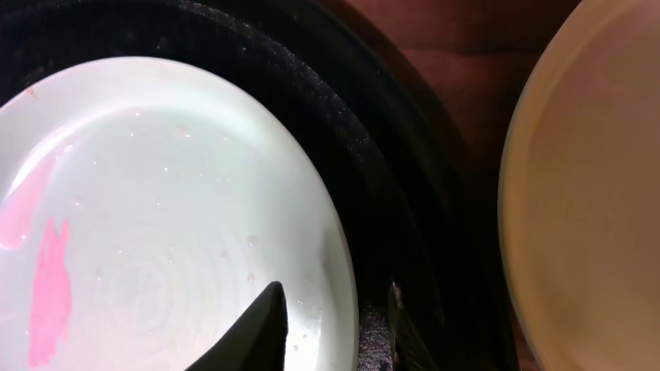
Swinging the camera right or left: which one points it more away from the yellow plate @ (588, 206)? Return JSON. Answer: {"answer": "left"}
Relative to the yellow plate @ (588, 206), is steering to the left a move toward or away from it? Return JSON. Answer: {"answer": "away from"}
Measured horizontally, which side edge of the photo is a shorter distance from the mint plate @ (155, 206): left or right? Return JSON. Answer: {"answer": "left"}
